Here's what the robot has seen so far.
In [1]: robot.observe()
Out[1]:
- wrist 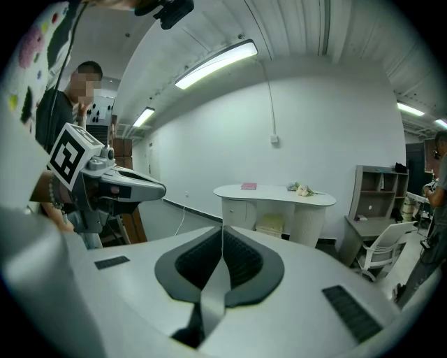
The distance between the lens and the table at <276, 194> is 0.92 meters.
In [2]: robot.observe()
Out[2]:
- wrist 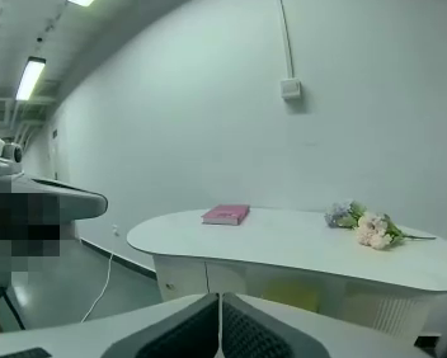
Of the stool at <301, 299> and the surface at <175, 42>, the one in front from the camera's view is the stool at <301, 299>.
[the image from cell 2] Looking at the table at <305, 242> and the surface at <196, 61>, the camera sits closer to the table at <305, 242>.
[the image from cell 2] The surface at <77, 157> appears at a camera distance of 2.16 meters.
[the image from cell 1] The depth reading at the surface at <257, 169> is 1.37 meters.
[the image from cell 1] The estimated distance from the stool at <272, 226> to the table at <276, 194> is 0.40 meters.
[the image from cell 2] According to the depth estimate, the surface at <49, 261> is 1.82 meters from the camera.
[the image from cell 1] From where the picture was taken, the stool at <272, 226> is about 1.04 meters away.
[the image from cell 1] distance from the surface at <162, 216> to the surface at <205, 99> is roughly 2.47 meters
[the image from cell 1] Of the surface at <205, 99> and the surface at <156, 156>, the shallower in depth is the surface at <205, 99>.
